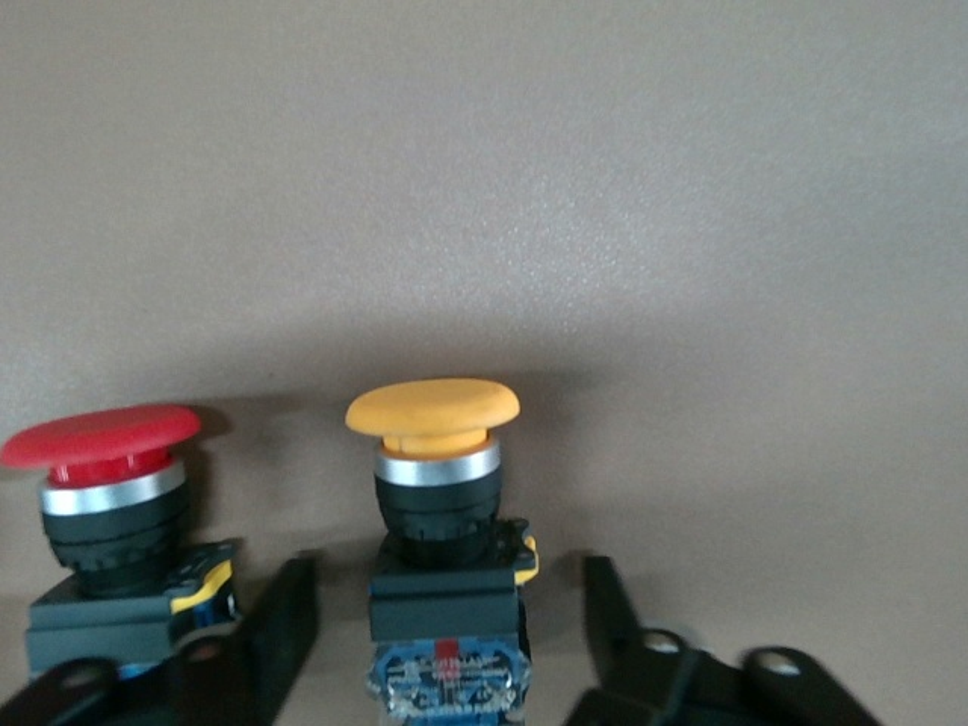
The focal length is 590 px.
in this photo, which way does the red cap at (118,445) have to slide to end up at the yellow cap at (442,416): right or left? right
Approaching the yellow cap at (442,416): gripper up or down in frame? up
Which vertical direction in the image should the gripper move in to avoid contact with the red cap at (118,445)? down
